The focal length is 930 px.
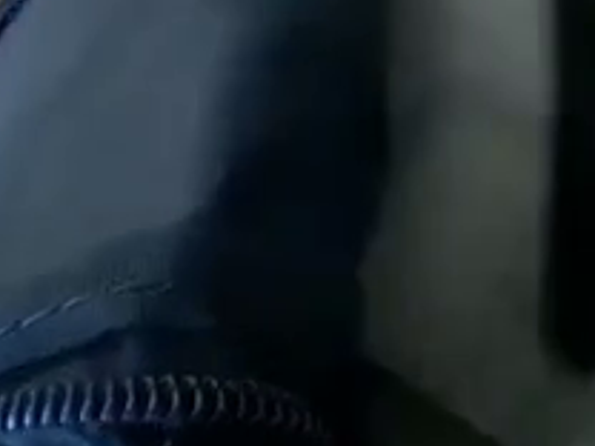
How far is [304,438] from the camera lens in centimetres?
8.2

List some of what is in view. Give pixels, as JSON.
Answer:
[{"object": "zipper", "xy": [78, 410]}]

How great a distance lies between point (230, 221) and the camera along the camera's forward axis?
0.360ft

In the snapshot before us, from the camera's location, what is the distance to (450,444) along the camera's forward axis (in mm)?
78

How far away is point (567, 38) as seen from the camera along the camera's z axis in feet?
0.46
